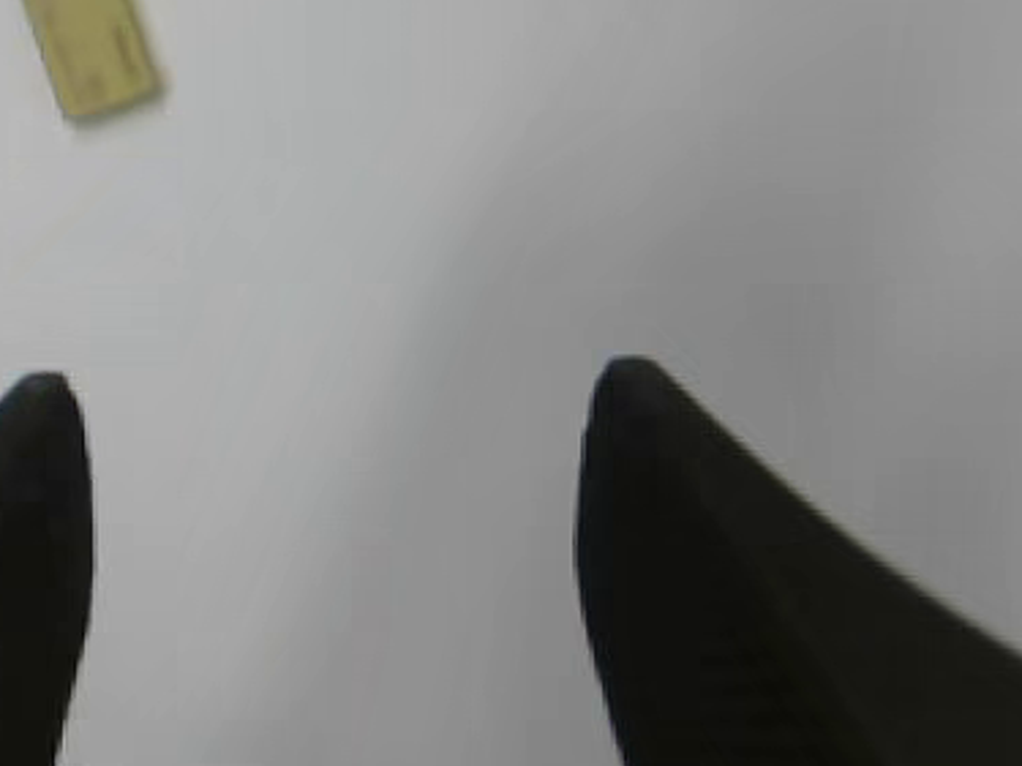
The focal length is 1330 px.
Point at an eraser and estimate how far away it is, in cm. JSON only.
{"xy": [94, 36], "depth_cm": 27.9}
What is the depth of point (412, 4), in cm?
29.2
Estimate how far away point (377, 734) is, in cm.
29.9
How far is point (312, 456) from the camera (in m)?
0.295
